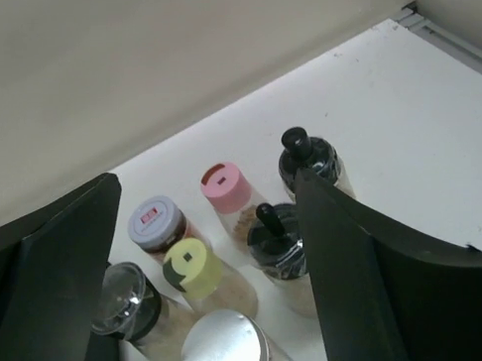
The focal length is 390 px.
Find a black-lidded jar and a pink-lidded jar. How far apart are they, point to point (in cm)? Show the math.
Black-lidded jar: pixel (306, 151), depth ~ 36.0 cm
Pink-lidded jar: pixel (227, 189), depth ~ 39.8 cm
Difference in the image plane ~ 8.3 cm
Depth difference = 39.8 - 36.0 = 3.8 cm
Distance = sqrt(difference in the image plane**2 + depth difference**2) = sqrt(8.3**2 + 3.8**2) = 9.1 cm
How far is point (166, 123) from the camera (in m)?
0.697
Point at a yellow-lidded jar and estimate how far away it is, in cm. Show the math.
Pixel: (211, 285)
Opposite edges: (191, 307), (227, 265)
Apparent size = sqrt((227 - 191)**2 + (307 - 265)**2) = 55 px
True size ~ 5.1 cm
Distance = focal length * true size / apparent size = 390 * 5.1 / 55 = 36.2 cm
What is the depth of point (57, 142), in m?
0.671
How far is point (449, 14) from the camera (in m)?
0.585
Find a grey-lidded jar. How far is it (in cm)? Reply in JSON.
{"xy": [224, 338], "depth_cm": 24.9}
